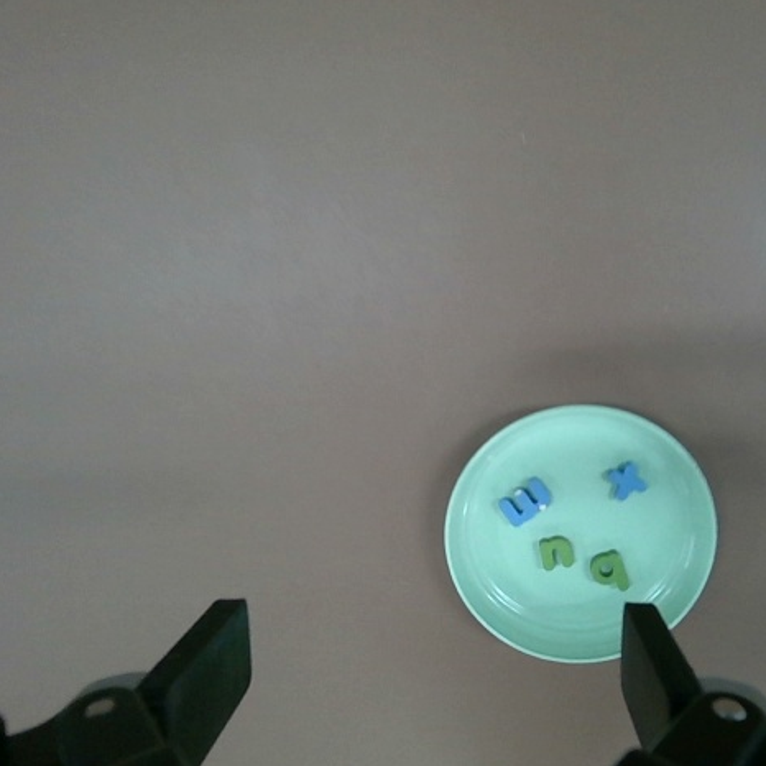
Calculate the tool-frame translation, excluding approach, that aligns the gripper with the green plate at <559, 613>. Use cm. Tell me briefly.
Go 7.7 centimeters right and 13.8 centimeters down.
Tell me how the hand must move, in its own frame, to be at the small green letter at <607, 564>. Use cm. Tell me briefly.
It's 11.2 centimeters right, 9.6 centimeters down and 32.3 centimeters forward.
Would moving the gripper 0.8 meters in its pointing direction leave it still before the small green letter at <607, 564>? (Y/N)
N.
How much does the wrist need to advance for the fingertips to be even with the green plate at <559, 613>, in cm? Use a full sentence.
Depth-wise, along the approach, the green plate at <559, 613> lies in front of the fingers by 32.9 centimeters.
